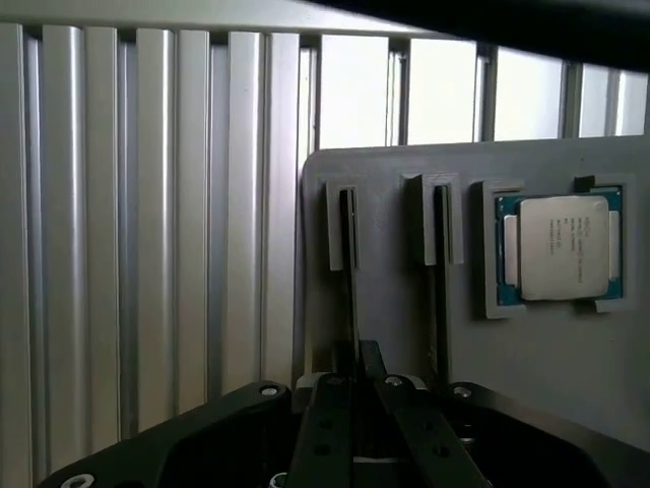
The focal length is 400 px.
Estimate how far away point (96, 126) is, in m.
0.175
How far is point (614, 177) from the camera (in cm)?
16.4
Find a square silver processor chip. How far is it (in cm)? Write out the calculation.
Position in the image: (563, 229)
Edge pixels: (564, 196), (564, 299)
Span in pixels = 299 − 196 = 103 px
Actual span ≈ 4.2 cm
Distance from the camera = focal length × actual span / span in pixels = 400 × 4.2 / 103 = 16.3 cm
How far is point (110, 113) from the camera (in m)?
0.175
